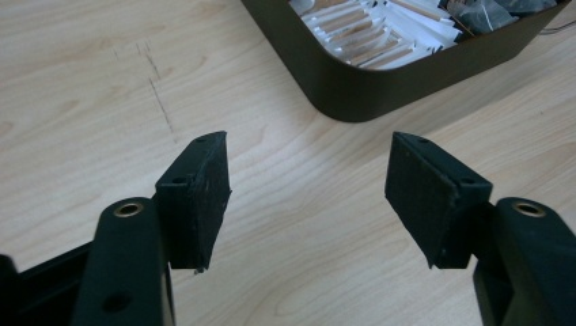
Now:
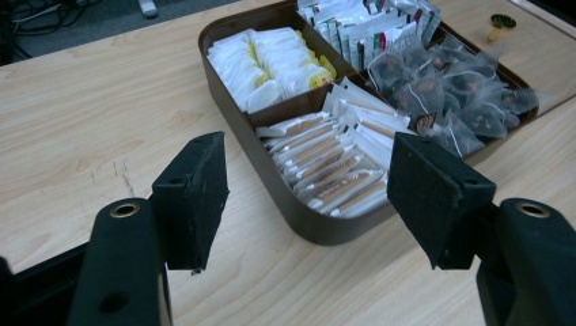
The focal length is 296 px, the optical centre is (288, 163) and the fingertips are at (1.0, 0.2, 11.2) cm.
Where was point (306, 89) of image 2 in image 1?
out of view
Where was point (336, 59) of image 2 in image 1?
out of view
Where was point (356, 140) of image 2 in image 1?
[385, 14]
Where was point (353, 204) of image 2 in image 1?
[382, 65]
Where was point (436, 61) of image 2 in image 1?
out of view
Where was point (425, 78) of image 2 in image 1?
out of view
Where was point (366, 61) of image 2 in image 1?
out of view
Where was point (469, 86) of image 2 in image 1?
out of view
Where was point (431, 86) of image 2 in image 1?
out of view
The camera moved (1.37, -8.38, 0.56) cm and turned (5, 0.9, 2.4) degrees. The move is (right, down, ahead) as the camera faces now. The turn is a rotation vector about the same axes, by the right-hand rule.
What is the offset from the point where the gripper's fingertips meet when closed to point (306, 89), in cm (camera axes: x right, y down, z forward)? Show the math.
In image 1: out of view, so can't triangulate
Estimated depth: about 30.0 cm
Right of the camera = (x - centre x) * depth / focal length = (306 - 288) * 30.0 / 296 = 1.8 cm
Down from the camera = (y - centre y) * depth / focal length = (89 - 163) * 30.0 / 296 = -7.5 cm
From the fingertips = (right, down, depth) - fingertips = (1.8, -7.5, 30.0) - (1.0, 0.2, 11.2) = (0.8, -7.7, 18.8) cm
Would closing now pinch that exact spot? no
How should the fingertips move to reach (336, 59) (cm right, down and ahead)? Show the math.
In image 1: out of view, so can't triangulate
Estimated depth: about 31.0 cm
Right of the camera = (x - centre x) * depth / focal length = (336 - 288) * 31.0 / 296 = 5.0 cm
Down from the camera = (y - centre y) * depth / focal length = (59 - 163) * 31.0 / 296 = -10.9 cm
From the fingertips = (right, down, depth) - fingertips = (5.0, -10.9, 31.0) - (1.0, 0.2, 11.2) = (4.0, -11.1, 19.8) cm
Would closing now pinch that exact spot? no
